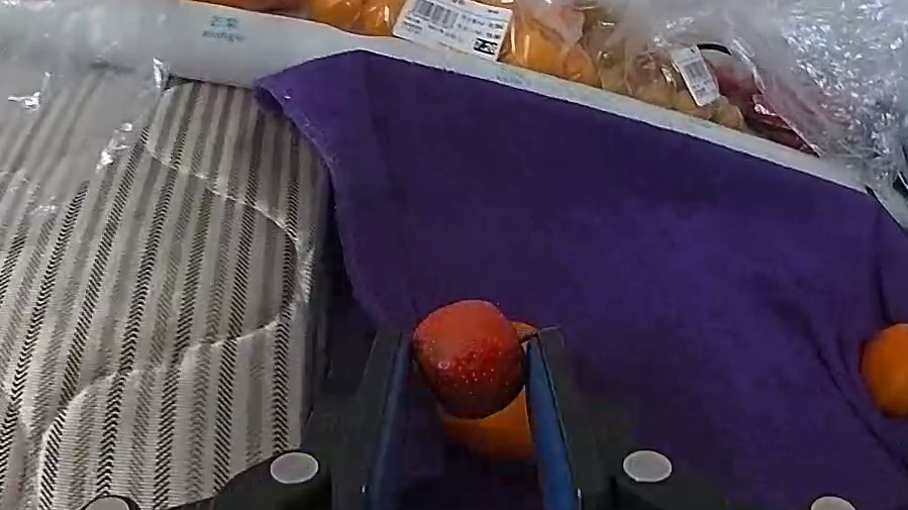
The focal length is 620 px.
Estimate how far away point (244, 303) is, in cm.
18.6
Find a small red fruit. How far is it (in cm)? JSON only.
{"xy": [468, 348], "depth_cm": 11.3}
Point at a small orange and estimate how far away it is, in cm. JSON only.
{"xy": [900, 367], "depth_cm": 21.5}
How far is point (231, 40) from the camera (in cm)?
24.4
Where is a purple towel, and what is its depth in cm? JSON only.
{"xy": [715, 290], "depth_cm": 25.8}
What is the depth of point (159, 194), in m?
0.21
